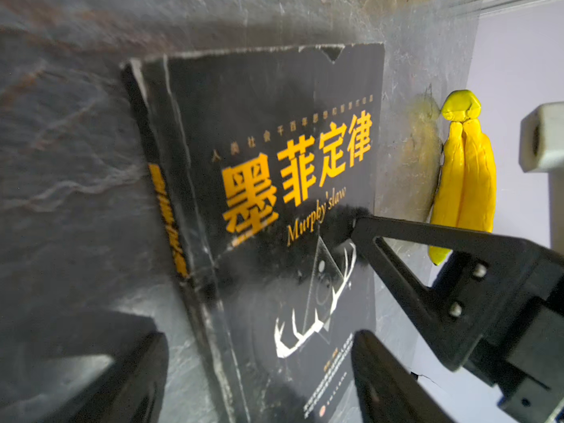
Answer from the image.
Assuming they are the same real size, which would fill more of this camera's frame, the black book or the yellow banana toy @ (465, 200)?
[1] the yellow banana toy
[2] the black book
[2] the black book
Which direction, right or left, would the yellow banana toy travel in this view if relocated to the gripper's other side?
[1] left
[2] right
[1] left
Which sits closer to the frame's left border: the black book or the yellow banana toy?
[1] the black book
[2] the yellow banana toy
[1] the black book
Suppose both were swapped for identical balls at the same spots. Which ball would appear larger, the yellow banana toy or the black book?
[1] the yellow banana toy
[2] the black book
[2] the black book
